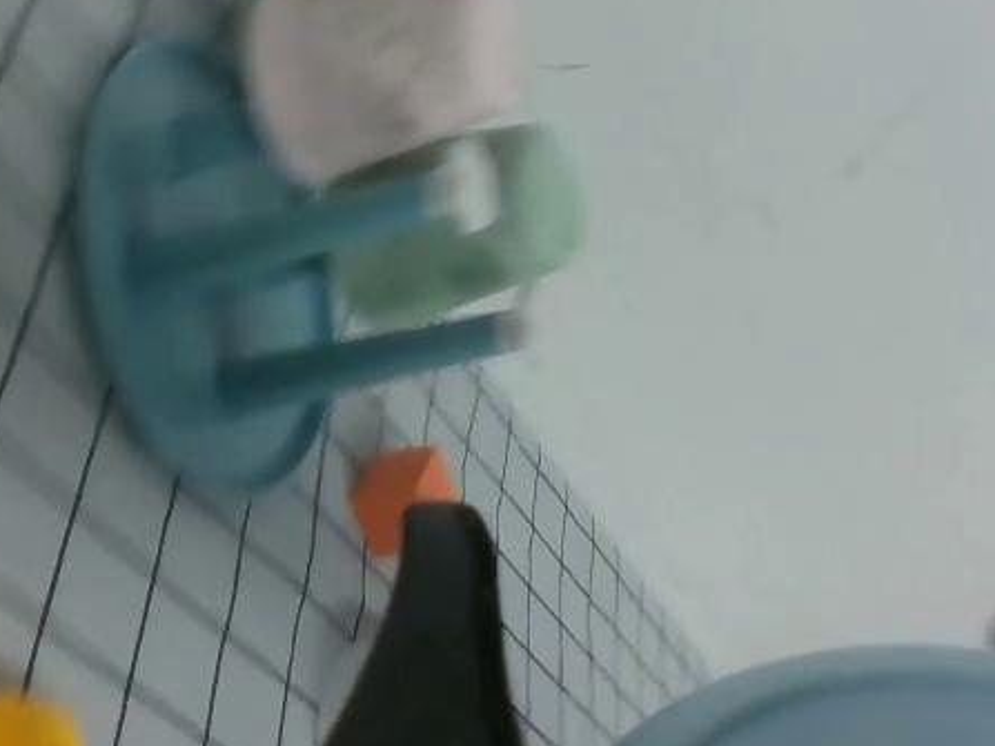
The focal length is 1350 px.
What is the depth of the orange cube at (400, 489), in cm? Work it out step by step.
Physical size ≈ 5.1 cm
Endpoints: (360, 526), (440, 455)
Size in pixels = sqrt((440 - 360)^2 + (526 - 455)^2) = 107 px
Distance = focal length * physical size / size in pixels = 1350 * 5.1 / 107 = 64.3 cm
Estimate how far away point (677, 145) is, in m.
0.681
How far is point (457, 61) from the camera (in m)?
0.486
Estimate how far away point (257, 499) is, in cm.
57.0
